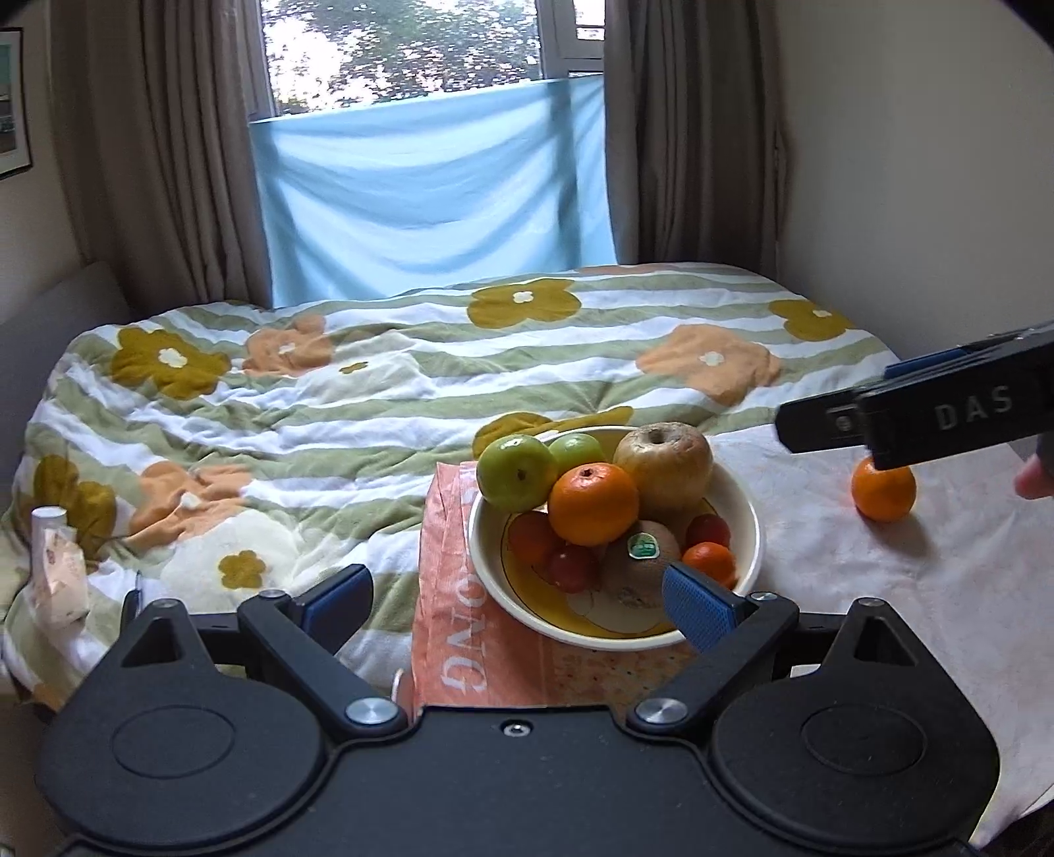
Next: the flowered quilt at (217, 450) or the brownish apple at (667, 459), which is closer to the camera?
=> brownish apple
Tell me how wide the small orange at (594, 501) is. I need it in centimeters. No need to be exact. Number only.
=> 6
